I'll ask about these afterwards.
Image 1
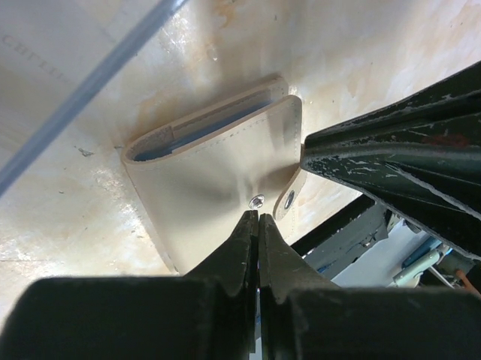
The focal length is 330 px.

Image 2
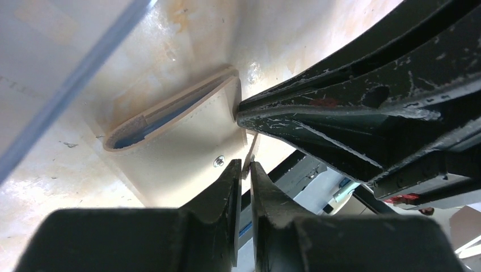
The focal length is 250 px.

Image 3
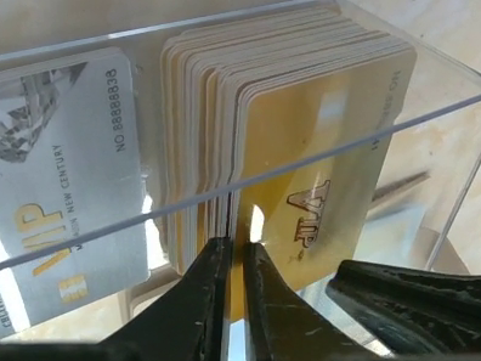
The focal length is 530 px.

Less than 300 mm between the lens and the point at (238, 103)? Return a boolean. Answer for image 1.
True
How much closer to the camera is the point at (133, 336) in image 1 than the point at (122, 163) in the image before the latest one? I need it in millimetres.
81 mm.
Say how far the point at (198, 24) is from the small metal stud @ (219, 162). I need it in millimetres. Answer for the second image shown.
84 mm.
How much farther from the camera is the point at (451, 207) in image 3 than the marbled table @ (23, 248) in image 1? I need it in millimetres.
171 mm.
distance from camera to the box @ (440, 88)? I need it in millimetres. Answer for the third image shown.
218 mm.
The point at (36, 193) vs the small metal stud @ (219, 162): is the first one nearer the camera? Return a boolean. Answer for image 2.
True
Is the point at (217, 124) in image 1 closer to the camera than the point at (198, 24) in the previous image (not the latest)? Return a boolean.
False
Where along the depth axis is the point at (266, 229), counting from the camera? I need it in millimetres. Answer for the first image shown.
117 mm.
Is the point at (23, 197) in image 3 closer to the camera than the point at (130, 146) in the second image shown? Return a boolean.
False
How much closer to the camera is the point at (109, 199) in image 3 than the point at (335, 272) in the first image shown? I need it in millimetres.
250 mm.
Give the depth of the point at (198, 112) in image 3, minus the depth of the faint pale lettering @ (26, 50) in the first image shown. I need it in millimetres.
43 mm.
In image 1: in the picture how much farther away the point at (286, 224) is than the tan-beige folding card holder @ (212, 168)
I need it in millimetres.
113 mm.
